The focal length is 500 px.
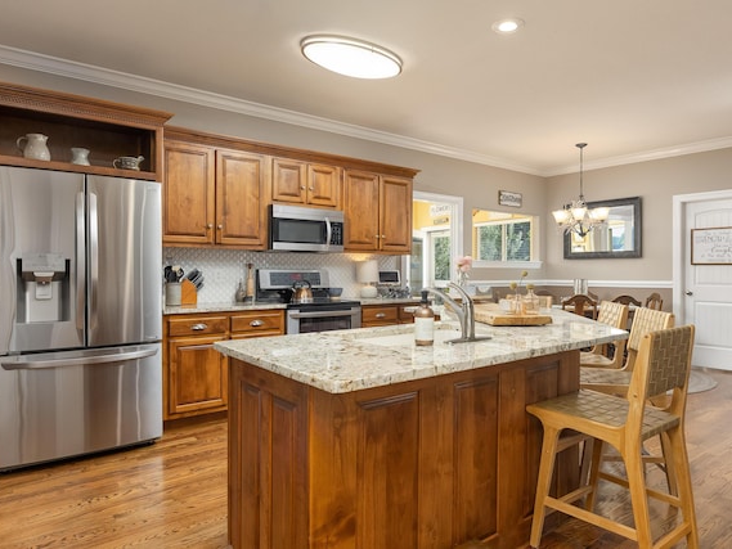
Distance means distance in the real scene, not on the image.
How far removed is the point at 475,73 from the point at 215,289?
108 inches

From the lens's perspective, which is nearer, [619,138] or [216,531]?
[216,531]

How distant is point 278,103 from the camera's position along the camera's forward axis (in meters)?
4.43

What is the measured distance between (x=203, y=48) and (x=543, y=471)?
126 inches

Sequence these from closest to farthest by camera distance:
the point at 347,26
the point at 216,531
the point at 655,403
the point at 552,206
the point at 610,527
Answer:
the point at 610,527
the point at 216,531
the point at 347,26
the point at 655,403
the point at 552,206

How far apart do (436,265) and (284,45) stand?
5.85 m

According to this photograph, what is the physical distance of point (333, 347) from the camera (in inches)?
77.7

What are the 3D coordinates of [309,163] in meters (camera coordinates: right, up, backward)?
(-0.50, 0.98, -4.47)

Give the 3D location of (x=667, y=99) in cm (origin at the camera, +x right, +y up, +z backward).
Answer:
(256, 149, -418)

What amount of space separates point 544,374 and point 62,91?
3503 millimetres

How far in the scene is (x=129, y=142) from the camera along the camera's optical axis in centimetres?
387

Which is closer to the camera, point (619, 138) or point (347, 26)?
point (347, 26)

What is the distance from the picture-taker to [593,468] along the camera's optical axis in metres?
2.40

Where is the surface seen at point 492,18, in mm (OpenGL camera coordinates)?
(734, 1487, -2894)

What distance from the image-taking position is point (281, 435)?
1.70m

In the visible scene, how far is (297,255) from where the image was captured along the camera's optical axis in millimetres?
4789

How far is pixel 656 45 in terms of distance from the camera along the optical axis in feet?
10.5

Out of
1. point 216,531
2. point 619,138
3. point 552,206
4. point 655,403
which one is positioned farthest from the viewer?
point 552,206

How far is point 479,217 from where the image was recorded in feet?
23.7

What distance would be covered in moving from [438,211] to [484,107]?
393 cm

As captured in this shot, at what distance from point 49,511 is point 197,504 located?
705 millimetres

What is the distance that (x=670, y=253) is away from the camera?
5930mm

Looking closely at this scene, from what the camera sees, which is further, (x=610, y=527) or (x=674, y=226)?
(x=674, y=226)
